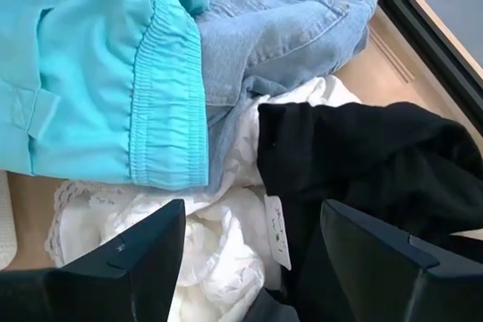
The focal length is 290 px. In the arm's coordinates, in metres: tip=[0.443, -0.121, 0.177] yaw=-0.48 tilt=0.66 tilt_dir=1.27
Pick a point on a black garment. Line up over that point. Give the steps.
Black garment: pixel (390, 160)
Where the gripper would land: (266, 229)
Error right in the picture ≈ 0.082 m
Error up in the picture ≈ 0.042 m
Picture right, in the arm's axes = (cos(yaw), sin(yaw)) = (cos(-0.48), sin(-0.48)) = (0.887, -0.462)
Picture up, in the arm's axes = (-sin(yaw), cos(yaw)) = (0.462, 0.887)
Move = error right × picture right + error up × picture up = 0.082 × (0.887, -0.462) + 0.042 × (0.462, 0.887) = (0.092, -0.001) m
New position = tip + move = (0.443, -0.121) + (0.092, -0.001) = (0.535, -0.122) m
Length of the move = √(0.092² + (-0.001)²) = 0.092 m
Lined up to begin with (within 0.02 m)? 0.092 ≥ 0.02, so no
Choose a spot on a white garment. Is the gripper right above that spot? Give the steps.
White garment: pixel (229, 266)
Where the gripper would land: (266, 229)
Error right in the picture ≈ -0.026 m
Error up in the picture ≈ -0.026 m
Picture right, in the arm's axes = (cos(yaw), sin(yaw)) = (cos(-0.48), sin(-0.48)) = (0.887, -0.462)
Picture up, in the arm's axes = (-sin(yaw), cos(yaw)) = (0.462, 0.887)
Move = error right × picture right + error up × picture up = -0.026 × (0.887, -0.462) + (-0.026) × (0.462, 0.887) = (-0.035, -0.011) m
New position = tip + move = (0.443, -0.121) + (-0.035, -0.011) = (0.408, -0.132) m
Length of the move = √((-0.035)² + (-0.011)²) = 0.037 m
Lined up (within 0.02 m)? 0.037 ≥ 0.02, so no
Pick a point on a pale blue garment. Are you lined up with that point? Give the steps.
Pale blue garment: pixel (278, 43)
Where the gripper would land: (266, 229)
Error right in the picture ≈ 0.013 m
Error up in the picture ≈ 0.129 m
Picture right, in the arm's axes = (cos(yaw), sin(yaw)) = (cos(-0.48), sin(-0.48)) = (0.887, -0.462)
Picture up, in the arm's axes = (-sin(yaw), cos(yaw)) = (0.462, 0.887)
Move = error right × picture right + error up × picture up = 0.013 × (0.887, -0.462) + 0.129 × (0.462, 0.887) = (0.071, 0.108) m
New position = tip + move = (0.443, -0.121) + (0.071, 0.108) = (0.514, -0.013) m
Length of the move = √(0.071² + 0.108²) = 0.129 m
Lined up (within 0.02 m)? 0.129 ≥ 0.02, so no
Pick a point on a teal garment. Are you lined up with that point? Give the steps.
Teal garment: pixel (72, 89)
Where the gripper would land: (266, 229)
Error right in the picture ≈ -0.109 m
Error up in the picture ≈ 0.075 m
Picture right, in the arm's axes = (cos(yaw), sin(yaw)) = (cos(-0.48), sin(-0.48)) = (0.887, -0.462)
Picture up, in the arm's axes = (-sin(yaw), cos(yaw)) = (0.462, 0.887)
Move = error right × picture right + error up × picture up = -0.109 × (0.887, -0.462) + 0.075 × (0.462, 0.887) = (-0.062, 0.117) m
New position = tip + move = (0.443, -0.121) + (-0.062, 0.117) = (0.381, -0.004) m
Length of the move = √((-0.062)² + 0.117²) = 0.132 m
Lined up (within 0.02 m)? 0.132 ≥ 0.02, so no
